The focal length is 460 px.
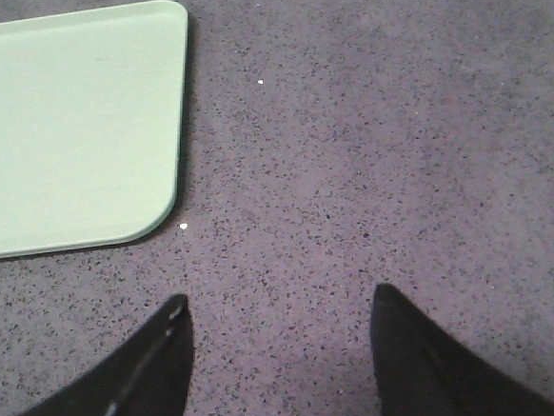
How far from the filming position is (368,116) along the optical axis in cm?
33.5

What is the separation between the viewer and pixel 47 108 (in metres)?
0.389

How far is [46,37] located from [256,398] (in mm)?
398

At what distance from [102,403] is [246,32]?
392mm

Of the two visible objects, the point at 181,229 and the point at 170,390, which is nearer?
the point at 170,390

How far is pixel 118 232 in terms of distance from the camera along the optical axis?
295 millimetres

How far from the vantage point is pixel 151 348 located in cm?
8.7

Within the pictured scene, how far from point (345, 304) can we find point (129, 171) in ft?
0.590

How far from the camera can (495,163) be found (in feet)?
0.970

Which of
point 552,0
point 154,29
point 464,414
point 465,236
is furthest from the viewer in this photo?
point 154,29

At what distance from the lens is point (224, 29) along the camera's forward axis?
42.4cm

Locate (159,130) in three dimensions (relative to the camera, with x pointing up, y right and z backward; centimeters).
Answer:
(5.9, -8.9, -35.5)

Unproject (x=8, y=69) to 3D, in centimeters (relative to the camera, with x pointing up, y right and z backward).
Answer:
(12.5, -24.3, -42.7)

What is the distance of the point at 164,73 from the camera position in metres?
0.394

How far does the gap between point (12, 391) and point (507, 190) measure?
30.4cm

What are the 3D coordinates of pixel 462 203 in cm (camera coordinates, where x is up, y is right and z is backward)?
(0.3, 11.2, -28.2)

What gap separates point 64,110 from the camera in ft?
1.260

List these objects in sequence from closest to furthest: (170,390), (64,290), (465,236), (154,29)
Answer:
1. (170,390)
2. (465,236)
3. (64,290)
4. (154,29)

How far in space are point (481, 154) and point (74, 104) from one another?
315 mm

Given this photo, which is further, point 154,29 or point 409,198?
point 154,29

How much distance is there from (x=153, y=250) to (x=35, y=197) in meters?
0.105

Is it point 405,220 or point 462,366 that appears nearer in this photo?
point 462,366

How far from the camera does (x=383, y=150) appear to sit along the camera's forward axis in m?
0.315
